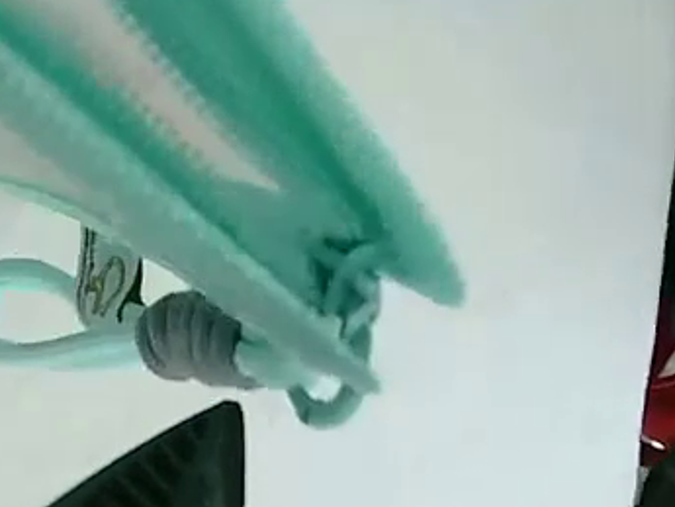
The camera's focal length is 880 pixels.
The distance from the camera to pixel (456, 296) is 43 cm.
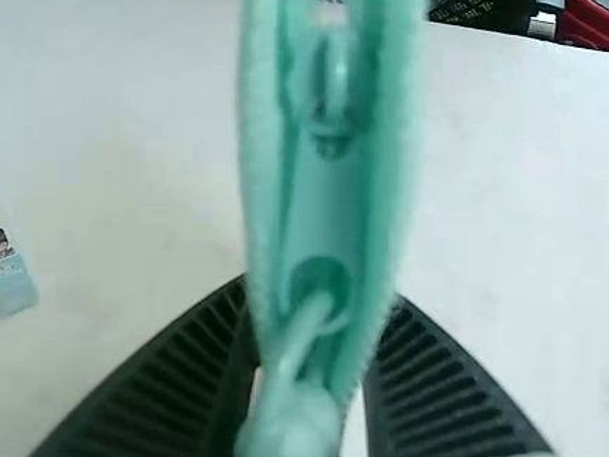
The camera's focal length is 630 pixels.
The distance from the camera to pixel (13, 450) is 24 cm.
